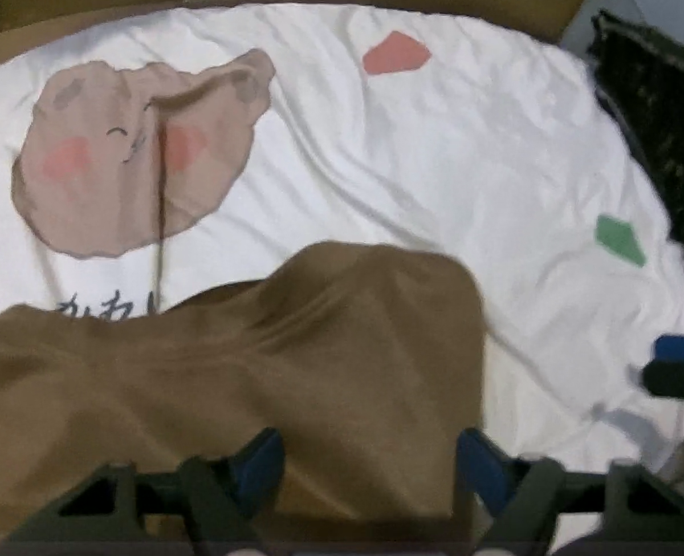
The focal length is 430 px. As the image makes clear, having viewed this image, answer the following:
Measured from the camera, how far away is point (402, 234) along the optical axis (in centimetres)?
24.6

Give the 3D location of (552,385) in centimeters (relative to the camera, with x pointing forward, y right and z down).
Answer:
(21.5, 12.0, 5.8)

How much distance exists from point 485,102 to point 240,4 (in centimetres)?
29.6

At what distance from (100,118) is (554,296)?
33.0 cm

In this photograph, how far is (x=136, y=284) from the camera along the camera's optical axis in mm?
208

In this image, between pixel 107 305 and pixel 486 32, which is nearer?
pixel 107 305

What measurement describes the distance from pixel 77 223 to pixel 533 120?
352mm

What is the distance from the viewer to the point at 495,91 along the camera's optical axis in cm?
33.4

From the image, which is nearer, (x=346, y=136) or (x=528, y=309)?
(x=528, y=309)

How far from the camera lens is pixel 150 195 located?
0.235 meters

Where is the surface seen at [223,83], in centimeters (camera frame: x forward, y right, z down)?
(28.6, -8.8, -14.7)

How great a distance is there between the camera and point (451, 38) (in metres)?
0.363

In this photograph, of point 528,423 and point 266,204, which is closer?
point 528,423

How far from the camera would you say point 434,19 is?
38.0 cm

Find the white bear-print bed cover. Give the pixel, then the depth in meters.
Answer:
(431, 162), 0.279 meters

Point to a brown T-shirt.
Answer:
(238, 368)

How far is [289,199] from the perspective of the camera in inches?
9.67

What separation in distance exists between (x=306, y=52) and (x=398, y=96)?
8.9cm

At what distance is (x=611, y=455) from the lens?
19.3 centimetres
